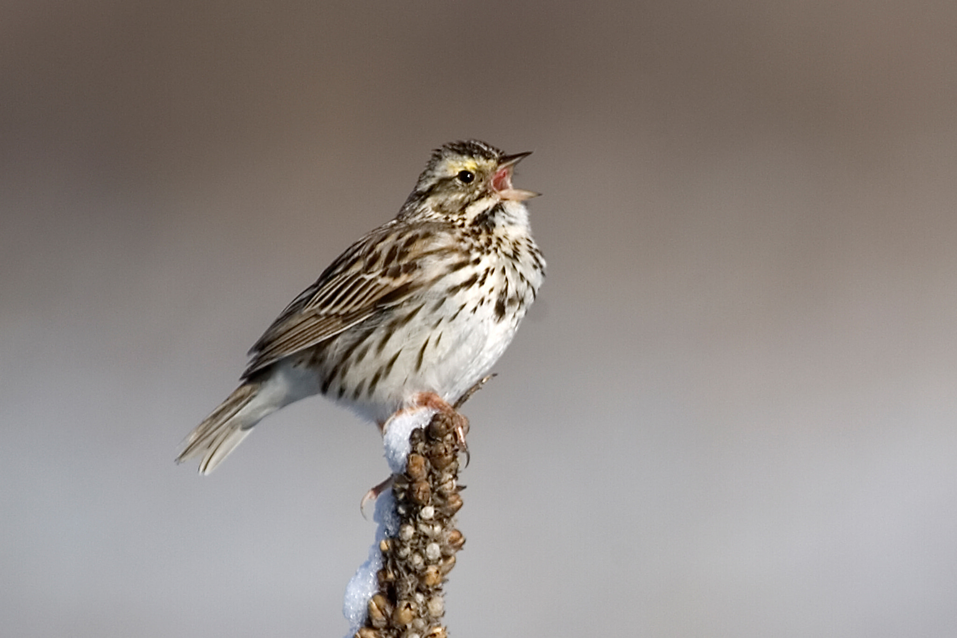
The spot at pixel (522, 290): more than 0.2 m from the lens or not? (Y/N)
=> Y
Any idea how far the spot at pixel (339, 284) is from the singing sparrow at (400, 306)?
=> roughly 0.024 m
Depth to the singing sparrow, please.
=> roughly 0.382 m
